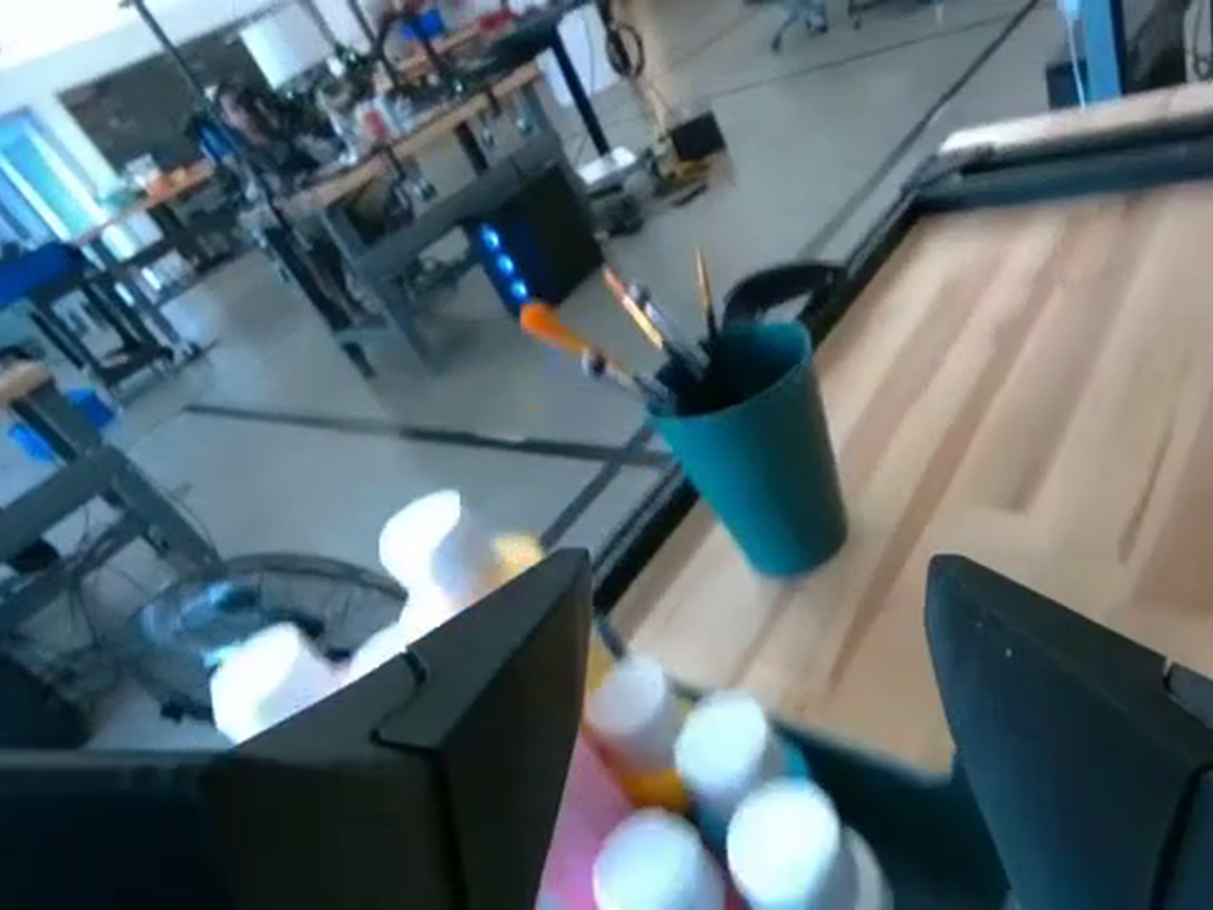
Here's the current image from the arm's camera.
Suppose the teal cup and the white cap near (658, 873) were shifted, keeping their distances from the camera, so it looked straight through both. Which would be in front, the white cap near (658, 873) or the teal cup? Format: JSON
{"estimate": "the white cap"}
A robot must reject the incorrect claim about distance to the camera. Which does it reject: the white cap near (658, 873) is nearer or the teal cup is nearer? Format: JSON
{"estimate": "the teal cup is nearer"}
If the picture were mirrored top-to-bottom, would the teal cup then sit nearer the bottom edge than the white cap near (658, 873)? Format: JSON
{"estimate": "yes"}
